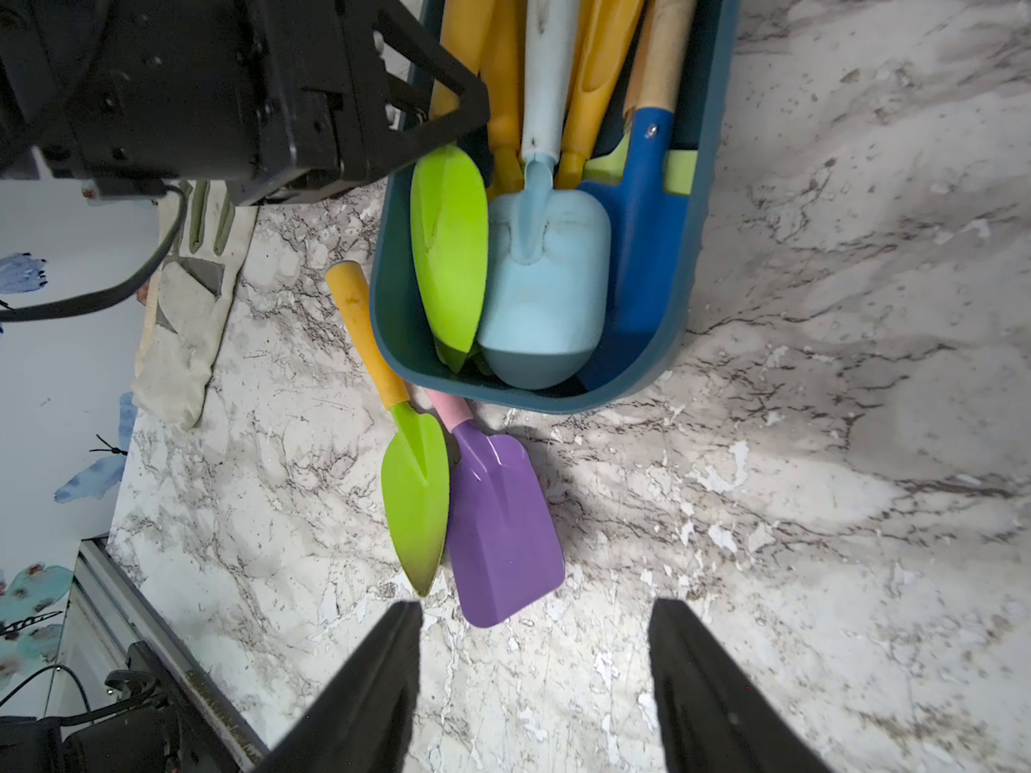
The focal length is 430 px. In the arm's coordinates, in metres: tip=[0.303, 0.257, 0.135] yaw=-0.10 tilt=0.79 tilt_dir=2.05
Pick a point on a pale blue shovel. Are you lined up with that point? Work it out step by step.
Pale blue shovel: pixel (544, 293)
Where the gripper would land if it went straight down: (660, 543)
Offset right in the picture: about -0.037 m
Offset up in the picture: about 0.107 m
Picture right, in the arm's axes = (cos(yaw), sin(yaw)) = (cos(-0.10), sin(-0.10)) = (0.995, -0.100)
Picture up, in the arm's axes = (-sin(yaw), cos(yaw)) = (0.100, 0.995)
Move = offset right * picture right + offset up * picture up = -0.037 * (0.995, -0.100) + 0.107 * (0.100, 0.995) = (-0.026, 0.110) m
Goal = tip + move = (0.303, 0.257) + (-0.026, 0.110) = (0.277, 0.367) m
Distance to move = sqrt((-0.026)^2 + 0.110^2) = 0.113 m
Lined up (within 0.02 m)? 0.113 >= 0.02, so no
